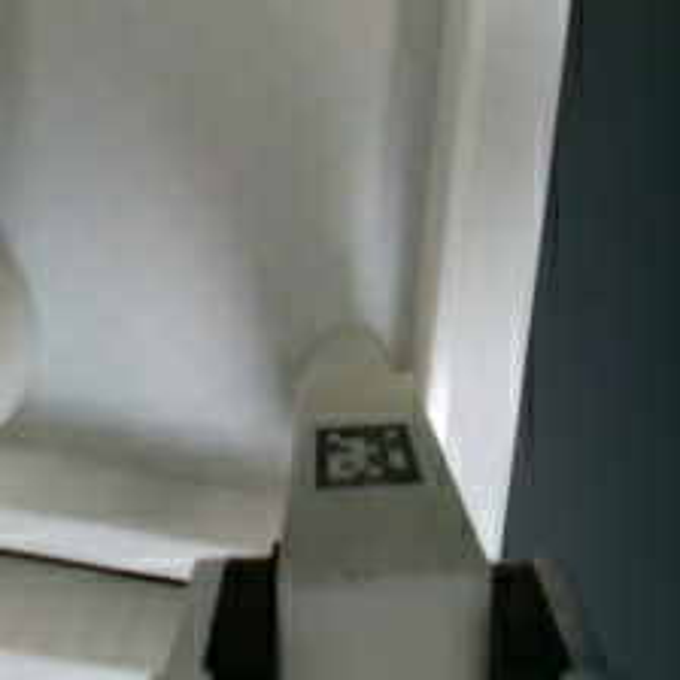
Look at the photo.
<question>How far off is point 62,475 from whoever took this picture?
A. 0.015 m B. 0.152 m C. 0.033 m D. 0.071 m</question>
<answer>B</answer>
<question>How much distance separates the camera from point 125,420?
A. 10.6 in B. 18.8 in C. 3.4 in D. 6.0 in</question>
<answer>D</answer>
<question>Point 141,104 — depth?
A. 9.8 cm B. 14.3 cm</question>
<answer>B</answer>
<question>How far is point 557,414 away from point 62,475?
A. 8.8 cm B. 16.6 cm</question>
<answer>B</answer>
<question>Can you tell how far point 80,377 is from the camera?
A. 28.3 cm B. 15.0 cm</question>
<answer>B</answer>
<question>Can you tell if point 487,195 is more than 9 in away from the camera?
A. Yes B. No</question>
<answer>B</answer>
